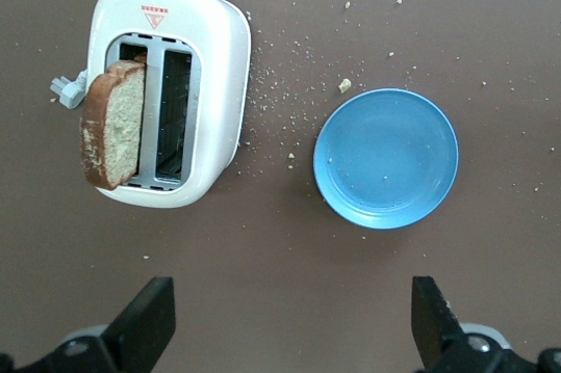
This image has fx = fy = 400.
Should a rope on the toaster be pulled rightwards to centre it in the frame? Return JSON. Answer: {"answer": "yes"}
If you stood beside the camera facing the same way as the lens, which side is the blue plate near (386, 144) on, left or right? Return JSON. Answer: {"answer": "right"}
